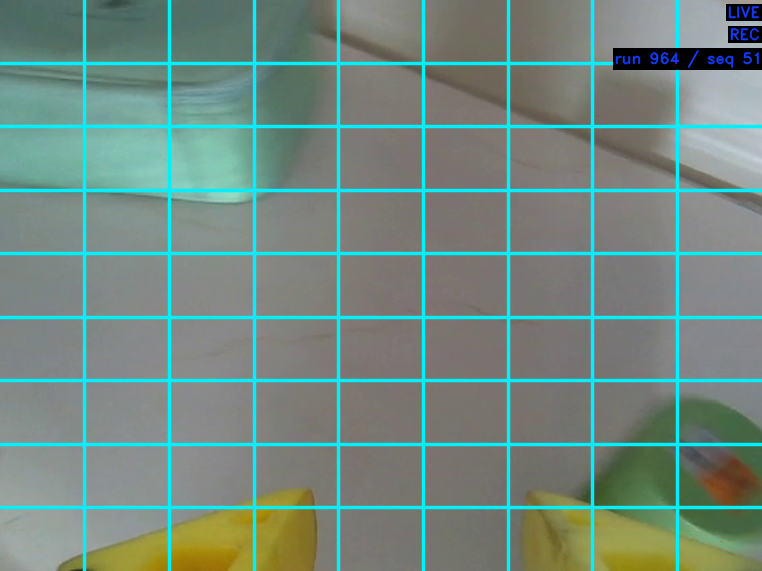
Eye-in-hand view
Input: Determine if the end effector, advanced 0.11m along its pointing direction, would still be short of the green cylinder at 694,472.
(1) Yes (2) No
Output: (2) No
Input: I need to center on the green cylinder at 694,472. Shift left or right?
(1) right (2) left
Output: (1) right
